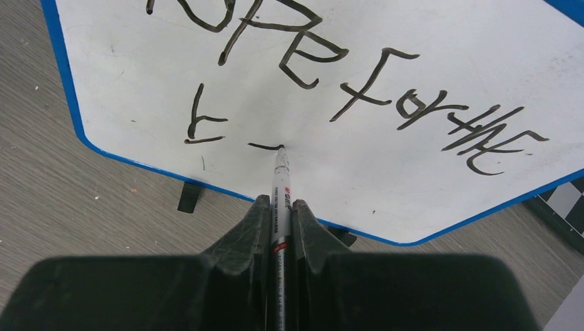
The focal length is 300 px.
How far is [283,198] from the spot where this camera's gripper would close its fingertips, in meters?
0.011

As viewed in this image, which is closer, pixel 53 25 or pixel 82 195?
pixel 53 25

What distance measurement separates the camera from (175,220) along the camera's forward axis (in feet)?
0.871

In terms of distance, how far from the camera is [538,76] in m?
0.129

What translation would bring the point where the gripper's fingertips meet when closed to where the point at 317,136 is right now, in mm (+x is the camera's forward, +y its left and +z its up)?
(32, -20, 38)

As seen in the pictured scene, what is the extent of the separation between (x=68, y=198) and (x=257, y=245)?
0.232 metres

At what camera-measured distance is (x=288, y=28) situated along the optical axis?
0.127 m

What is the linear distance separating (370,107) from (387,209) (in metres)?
0.113

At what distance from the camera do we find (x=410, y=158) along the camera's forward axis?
0.606ft

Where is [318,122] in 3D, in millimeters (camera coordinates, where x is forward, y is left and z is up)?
(170, -17, 27)

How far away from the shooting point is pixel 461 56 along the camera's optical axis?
12.6 cm

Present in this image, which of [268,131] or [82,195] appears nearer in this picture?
[268,131]

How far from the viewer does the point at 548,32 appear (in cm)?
11.3

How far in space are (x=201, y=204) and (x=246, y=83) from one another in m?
0.149

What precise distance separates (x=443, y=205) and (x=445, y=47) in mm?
135

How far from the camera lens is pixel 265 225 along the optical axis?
10.8 centimetres

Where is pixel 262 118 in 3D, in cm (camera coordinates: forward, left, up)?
(17.5, 1.5, 3.0)

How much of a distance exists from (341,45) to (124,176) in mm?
212

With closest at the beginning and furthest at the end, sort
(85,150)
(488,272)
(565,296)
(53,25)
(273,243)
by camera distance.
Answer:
(488,272)
(273,243)
(53,25)
(85,150)
(565,296)

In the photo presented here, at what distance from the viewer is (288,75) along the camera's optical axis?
14.7 cm

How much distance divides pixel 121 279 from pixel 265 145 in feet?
0.536

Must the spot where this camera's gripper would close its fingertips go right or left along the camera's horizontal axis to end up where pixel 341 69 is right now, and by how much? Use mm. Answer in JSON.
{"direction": "right", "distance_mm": 28}

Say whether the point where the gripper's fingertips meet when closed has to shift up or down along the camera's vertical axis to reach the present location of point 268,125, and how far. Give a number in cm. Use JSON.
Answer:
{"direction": "up", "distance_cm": 4.4}

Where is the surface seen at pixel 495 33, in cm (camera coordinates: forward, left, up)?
(11.6, -8.2, 5.4)

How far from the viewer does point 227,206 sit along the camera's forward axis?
27.5 cm

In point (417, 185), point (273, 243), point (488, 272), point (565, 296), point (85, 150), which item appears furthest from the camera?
point (565, 296)

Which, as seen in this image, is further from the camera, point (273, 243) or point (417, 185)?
point (417, 185)
